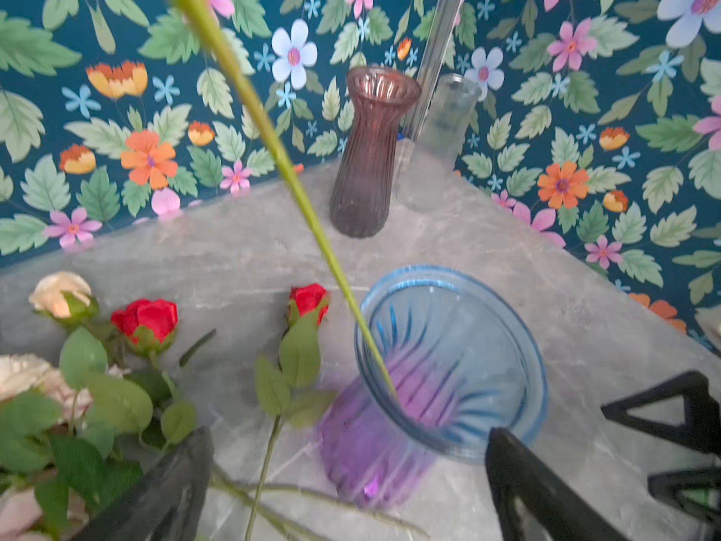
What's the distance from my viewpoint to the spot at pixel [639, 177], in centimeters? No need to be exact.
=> about 53 centimetres
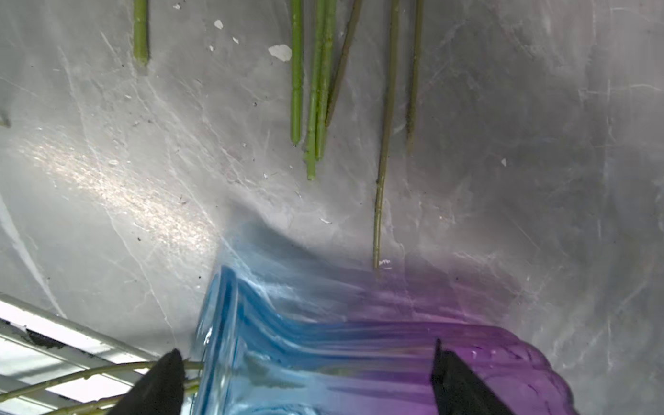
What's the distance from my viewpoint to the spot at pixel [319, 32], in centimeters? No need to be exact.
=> about 18 centimetres
